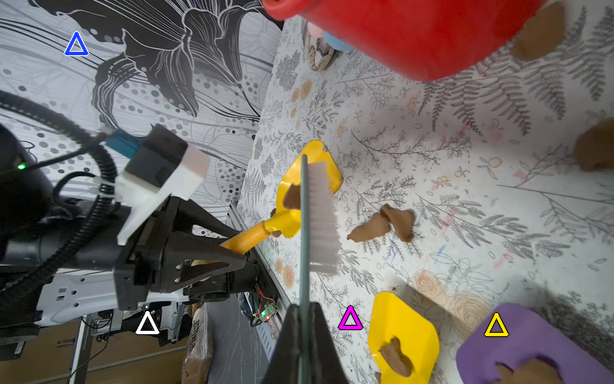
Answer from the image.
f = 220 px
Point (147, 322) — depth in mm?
Estimated at 1142 millimetres.
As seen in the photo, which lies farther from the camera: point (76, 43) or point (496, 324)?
Point (76, 43) is more distant.
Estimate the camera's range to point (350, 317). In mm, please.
286 millimetres or so.
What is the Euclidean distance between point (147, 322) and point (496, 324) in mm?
Straight line: 1494 millimetres.
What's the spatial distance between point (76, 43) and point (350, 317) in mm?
Around 726 millimetres.
